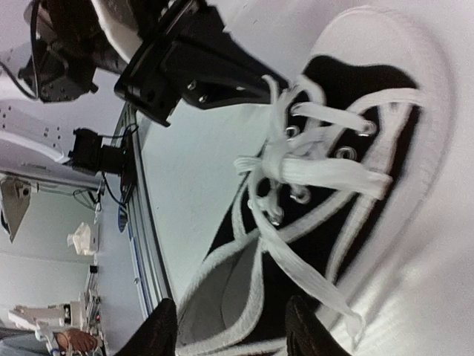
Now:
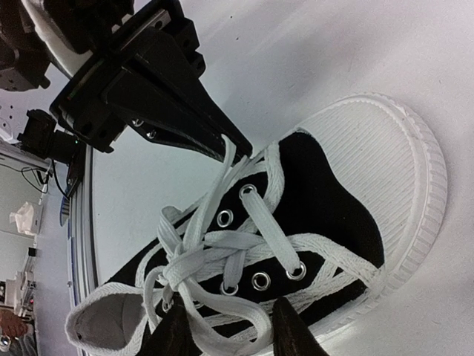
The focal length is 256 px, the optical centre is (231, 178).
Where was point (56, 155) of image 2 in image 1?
[107, 168]
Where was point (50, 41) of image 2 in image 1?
[111, 30]
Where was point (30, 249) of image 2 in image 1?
[91, 267]
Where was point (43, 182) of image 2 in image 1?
[95, 202]
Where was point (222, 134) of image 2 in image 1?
[262, 76]
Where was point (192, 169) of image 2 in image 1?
[241, 135]
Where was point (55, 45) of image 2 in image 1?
[114, 34]
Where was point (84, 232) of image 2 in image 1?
[146, 228]
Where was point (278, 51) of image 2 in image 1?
[292, 20]
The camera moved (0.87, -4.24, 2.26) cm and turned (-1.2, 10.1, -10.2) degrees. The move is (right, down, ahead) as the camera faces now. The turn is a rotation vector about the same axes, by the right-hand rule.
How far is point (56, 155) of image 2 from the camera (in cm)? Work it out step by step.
In image 1: (107, 168)
Lens distortion: too large to triangulate
Estimated depth ~ 43.6 cm
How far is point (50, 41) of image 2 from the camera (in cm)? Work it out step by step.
In image 1: (111, 30)
Lens distortion: too large to triangulate
Estimated depth ~ 8.5 cm
